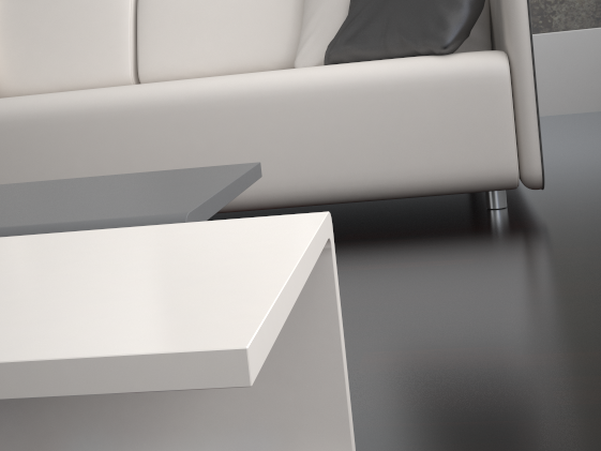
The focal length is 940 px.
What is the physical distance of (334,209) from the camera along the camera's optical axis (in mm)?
2506

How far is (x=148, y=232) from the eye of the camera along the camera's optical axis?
0.64 metres

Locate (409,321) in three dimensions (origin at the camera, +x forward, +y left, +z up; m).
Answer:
(1.46, -0.17, -0.14)

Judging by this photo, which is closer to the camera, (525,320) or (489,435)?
(489,435)

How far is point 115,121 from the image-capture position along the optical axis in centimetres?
225

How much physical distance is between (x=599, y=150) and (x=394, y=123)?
1195 mm

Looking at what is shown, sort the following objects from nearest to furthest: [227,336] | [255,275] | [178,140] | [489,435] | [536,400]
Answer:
[227,336] → [255,275] → [489,435] → [536,400] → [178,140]

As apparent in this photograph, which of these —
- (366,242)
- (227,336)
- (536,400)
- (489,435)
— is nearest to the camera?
(227,336)

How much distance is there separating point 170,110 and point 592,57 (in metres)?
2.73

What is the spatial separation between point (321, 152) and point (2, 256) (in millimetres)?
1620

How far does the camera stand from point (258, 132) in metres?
2.21

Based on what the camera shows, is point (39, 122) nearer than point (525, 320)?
No

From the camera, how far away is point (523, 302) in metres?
1.50

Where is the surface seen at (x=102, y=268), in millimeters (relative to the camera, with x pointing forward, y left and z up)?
(541, 112, -24)

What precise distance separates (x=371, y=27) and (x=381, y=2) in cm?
7

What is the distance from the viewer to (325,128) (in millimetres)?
2188

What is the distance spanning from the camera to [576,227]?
1982mm

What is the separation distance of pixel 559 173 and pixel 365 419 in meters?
1.77

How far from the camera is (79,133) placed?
2.27 metres

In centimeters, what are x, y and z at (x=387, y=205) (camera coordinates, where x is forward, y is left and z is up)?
(249, -23, 5)

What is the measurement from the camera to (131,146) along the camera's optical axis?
89.0 inches

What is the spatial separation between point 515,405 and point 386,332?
340 mm

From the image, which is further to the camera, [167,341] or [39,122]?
[39,122]
